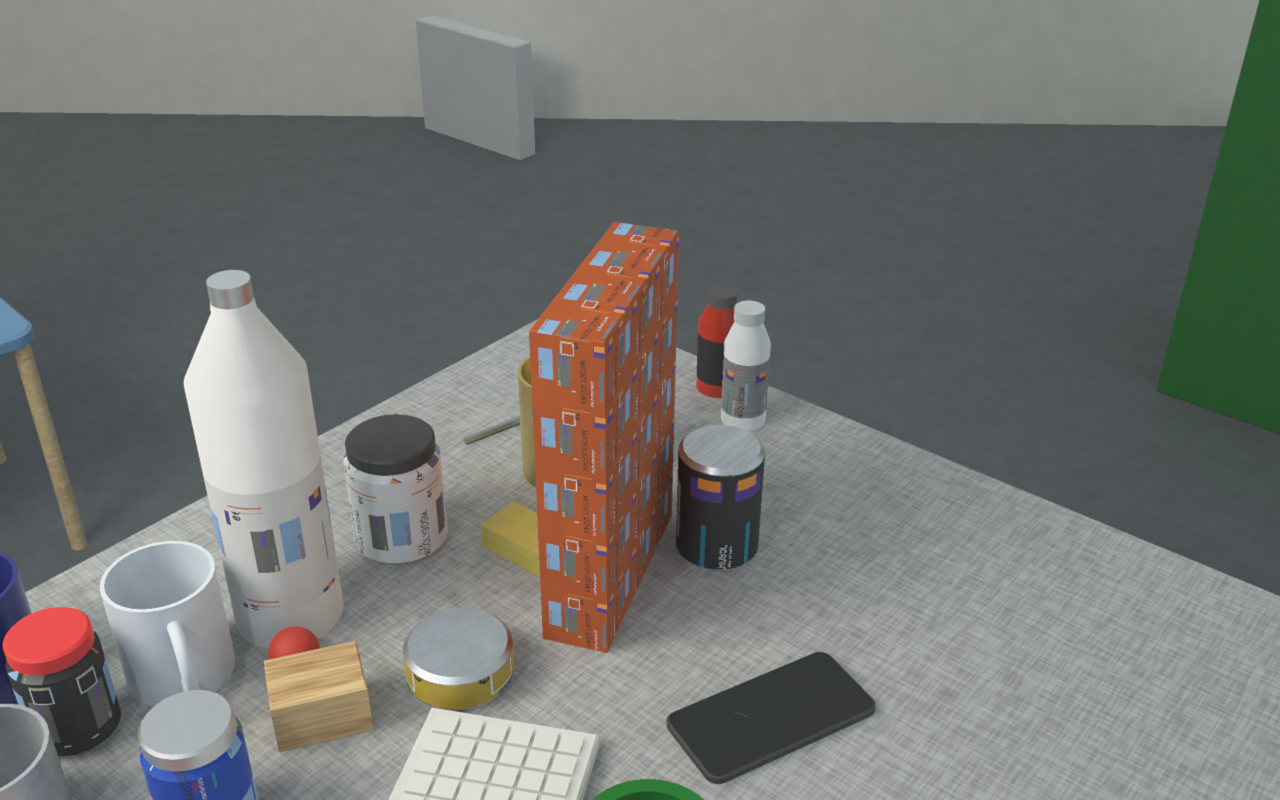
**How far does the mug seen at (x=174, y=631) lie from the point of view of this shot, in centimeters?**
Approximately 92.3cm

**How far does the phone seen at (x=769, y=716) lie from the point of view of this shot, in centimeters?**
Approximately 95.9cm

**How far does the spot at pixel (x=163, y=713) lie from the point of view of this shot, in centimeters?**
Approximately 83.4cm

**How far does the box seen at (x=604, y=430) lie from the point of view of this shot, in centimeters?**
Approximately 91.0cm

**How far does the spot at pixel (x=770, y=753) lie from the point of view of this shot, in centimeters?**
Approximately 92.9cm

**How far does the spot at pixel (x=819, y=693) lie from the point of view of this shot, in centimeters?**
Approximately 98.0cm

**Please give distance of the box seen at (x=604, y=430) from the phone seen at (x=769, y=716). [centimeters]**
Approximately 25.4cm

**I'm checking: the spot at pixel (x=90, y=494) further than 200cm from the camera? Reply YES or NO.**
YES

